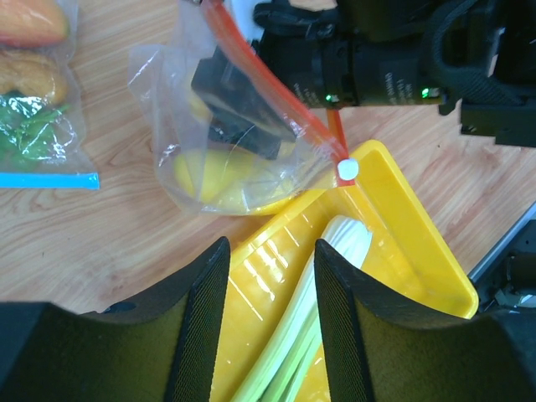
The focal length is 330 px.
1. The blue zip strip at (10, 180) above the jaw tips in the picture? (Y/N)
Y
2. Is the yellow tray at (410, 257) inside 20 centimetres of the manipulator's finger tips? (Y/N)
N
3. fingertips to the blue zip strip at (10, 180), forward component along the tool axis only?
~10.2 centimetres
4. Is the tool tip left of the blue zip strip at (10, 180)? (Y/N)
N
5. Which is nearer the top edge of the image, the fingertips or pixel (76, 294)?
the fingertips
